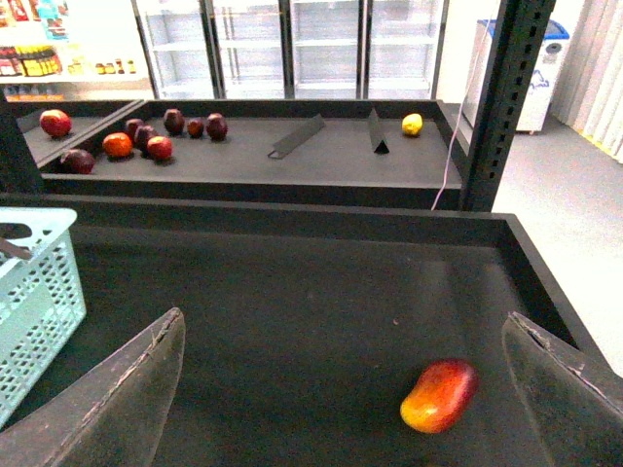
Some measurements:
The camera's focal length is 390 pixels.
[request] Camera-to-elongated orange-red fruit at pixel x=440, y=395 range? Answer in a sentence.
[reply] The camera is 0.459 metres from the elongated orange-red fruit at pixel x=440, y=395.
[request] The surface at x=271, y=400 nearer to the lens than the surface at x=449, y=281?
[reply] Yes
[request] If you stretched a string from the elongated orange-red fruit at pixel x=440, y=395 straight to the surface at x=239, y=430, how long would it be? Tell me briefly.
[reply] roughly 0.251 metres
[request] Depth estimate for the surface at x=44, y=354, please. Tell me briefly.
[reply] 0.538 metres, roughly.
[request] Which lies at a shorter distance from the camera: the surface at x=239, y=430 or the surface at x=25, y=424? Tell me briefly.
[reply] The surface at x=25, y=424 is nearer.
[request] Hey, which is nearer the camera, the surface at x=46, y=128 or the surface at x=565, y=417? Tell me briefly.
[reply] The surface at x=565, y=417 is closer to the camera.
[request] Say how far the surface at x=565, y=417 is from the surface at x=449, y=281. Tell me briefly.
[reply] Looks like 0.671 metres.
